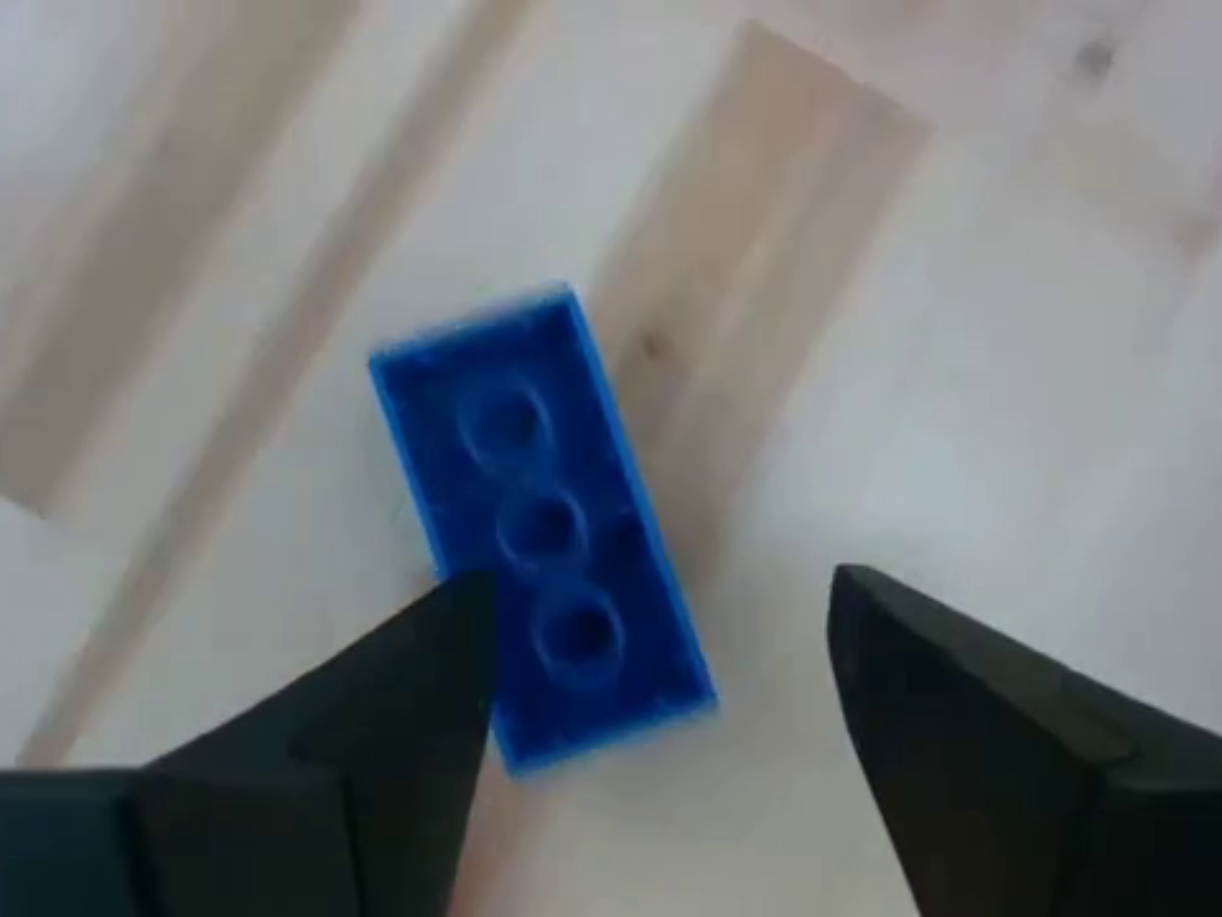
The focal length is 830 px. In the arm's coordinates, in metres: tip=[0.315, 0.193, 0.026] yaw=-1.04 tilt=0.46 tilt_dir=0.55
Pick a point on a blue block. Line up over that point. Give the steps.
Blue block: at (540, 523)
Where the gripper would land: (664, 593)
Error right in the picture ≈ -0.019 m
Error up in the picture ≈ 0.010 m
Picture right, in the arm's axes = (cos(yaw), sin(yaw)) = (cos(-1.04), sin(-1.04)) = (0.506, -0.862)
Picture up, in the arm's axes = (-sin(yaw), cos(yaw)) = (0.862, 0.506)
Move = error right × picture right + error up × picture up = -0.019 × (0.506, -0.862) + 0.010 × (0.862, 0.506) = (-0.001, 0.021) m
Target = tip + move = (0.315, 0.193) + (-0.001, 0.021) = (0.314, 0.214) m
Distance to move = √((-0.001)² + 0.021²) = 0.021 m
Lined up already (within 0.02 m)? 0.021 ≥ 0.02, so no
